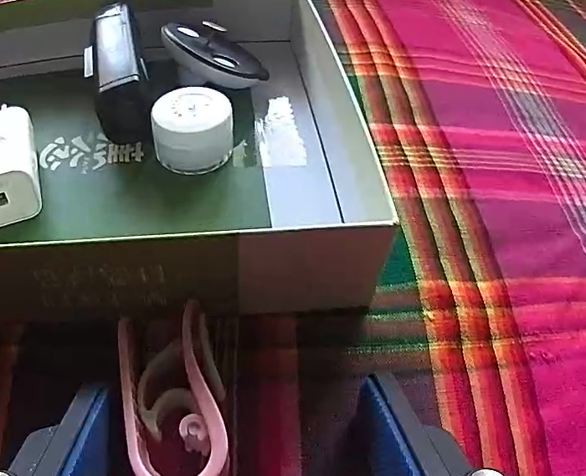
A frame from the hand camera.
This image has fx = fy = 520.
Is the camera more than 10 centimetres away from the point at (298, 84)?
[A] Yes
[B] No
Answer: [A] Yes
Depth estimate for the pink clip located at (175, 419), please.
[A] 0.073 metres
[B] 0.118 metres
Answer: [B] 0.118 metres
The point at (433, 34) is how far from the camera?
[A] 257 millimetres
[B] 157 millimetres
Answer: [A] 257 millimetres
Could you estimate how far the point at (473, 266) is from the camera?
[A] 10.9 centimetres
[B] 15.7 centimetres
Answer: [B] 15.7 centimetres
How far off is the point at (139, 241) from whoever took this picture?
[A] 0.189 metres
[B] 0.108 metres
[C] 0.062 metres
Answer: [B] 0.108 metres
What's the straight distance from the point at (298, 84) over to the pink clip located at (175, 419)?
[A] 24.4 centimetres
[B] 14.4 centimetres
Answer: [B] 14.4 centimetres
